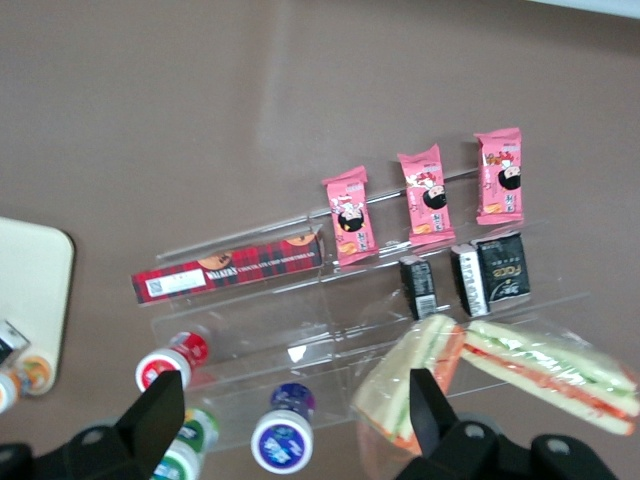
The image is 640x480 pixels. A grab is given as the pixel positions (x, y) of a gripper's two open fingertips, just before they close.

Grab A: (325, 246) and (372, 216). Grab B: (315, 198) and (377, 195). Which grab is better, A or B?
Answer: B

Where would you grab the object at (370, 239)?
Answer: [[325, 217], [373, 187]]

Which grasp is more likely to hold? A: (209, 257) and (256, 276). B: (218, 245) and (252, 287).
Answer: B

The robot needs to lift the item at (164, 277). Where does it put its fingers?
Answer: [[226, 241], [238, 291]]

